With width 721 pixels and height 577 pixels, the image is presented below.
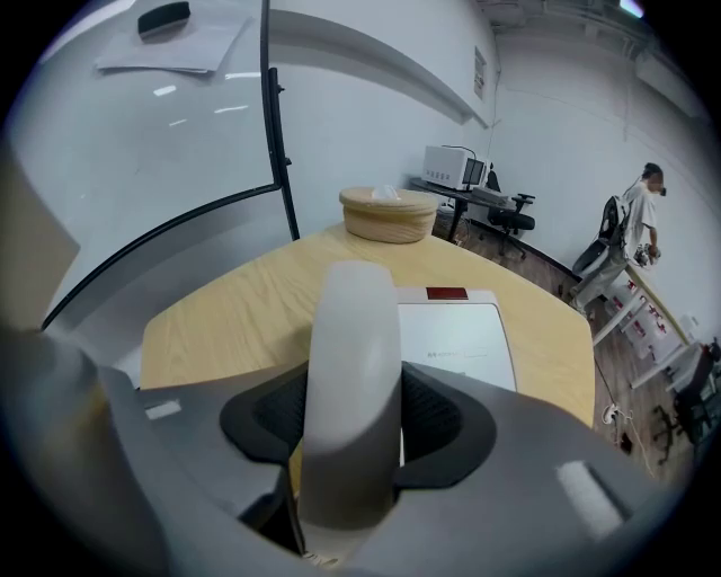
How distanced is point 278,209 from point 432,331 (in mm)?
823

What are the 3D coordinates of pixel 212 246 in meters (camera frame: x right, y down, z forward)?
(-0.621, -0.160, 0.580)

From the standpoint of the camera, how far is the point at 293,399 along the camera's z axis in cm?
6.8

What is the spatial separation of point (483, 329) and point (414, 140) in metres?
1.437

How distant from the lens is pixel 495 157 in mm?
1617

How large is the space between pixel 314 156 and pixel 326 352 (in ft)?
2.965

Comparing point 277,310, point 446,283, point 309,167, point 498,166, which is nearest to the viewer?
point 277,310

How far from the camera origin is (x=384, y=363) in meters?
0.083

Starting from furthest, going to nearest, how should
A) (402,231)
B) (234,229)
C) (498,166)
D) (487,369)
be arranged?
(498,166) > (234,229) > (402,231) > (487,369)

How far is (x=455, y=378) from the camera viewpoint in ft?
0.220

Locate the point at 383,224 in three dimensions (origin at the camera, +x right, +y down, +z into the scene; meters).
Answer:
(0.047, -0.116, 0.322)

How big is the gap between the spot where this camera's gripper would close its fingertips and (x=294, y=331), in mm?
123

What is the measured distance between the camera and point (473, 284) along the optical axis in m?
0.258

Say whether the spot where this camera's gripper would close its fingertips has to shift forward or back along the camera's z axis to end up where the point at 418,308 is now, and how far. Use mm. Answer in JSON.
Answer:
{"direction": "forward", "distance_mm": 30}

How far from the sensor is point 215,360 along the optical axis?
16.8 cm

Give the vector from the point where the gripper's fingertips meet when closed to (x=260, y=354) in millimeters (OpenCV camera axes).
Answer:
(-111, 31, 73)

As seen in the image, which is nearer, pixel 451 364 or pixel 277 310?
pixel 451 364

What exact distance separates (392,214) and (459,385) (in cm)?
29.7

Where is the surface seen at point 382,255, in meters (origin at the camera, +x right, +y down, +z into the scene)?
(0.043, -0.055, 0.318)

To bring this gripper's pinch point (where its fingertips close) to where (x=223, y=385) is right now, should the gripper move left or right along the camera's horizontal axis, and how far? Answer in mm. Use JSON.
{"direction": "left", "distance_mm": 47}

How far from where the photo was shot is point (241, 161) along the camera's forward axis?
31.2cm

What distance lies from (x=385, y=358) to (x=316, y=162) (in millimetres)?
912

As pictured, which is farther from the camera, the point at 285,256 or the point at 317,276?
the point at 285,256

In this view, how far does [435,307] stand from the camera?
0.445 ft

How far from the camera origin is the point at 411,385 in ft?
0.246

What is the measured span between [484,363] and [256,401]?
0.143 meters
